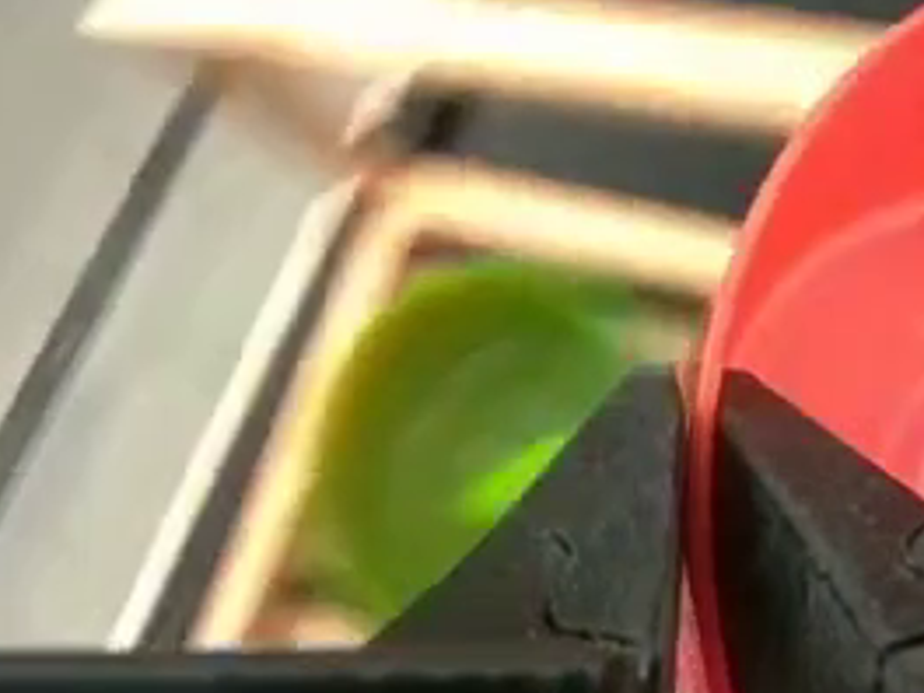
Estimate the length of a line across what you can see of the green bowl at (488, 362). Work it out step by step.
Real size: about 12.2 cm
Edges: (313, 559), (566, 273)
Size in the image = sqrt((566 - 313)^2 + (559 - 273)^2) = 382 px
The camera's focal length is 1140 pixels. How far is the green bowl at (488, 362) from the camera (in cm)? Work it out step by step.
Depth = focal length * real size / size in the image = 1140 * 12.2 / 382 = 36.4 cm
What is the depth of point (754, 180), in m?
0.413
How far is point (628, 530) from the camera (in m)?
0.072
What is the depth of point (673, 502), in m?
0.078
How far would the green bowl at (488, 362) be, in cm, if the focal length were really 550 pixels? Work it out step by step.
Depth = focal length * real size / size in the image = 550 * 12.2 / 382 = 17.6 cm
